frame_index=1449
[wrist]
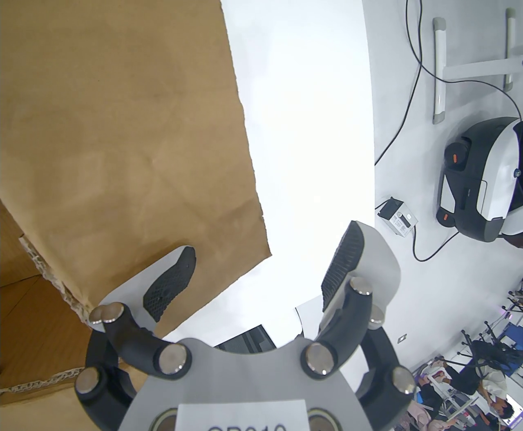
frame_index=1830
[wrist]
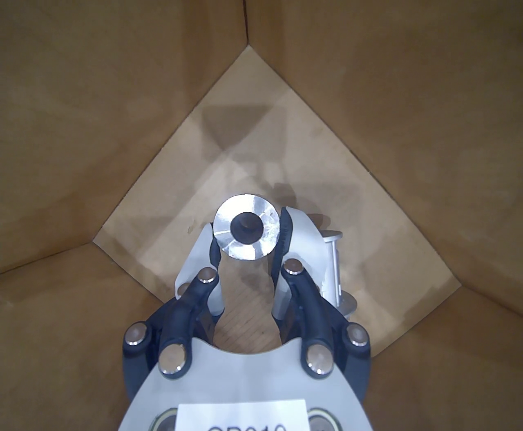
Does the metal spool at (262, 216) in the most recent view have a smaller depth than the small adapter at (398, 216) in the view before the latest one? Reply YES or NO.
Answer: YES
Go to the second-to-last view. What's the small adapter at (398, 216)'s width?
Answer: 14.7 centimetres
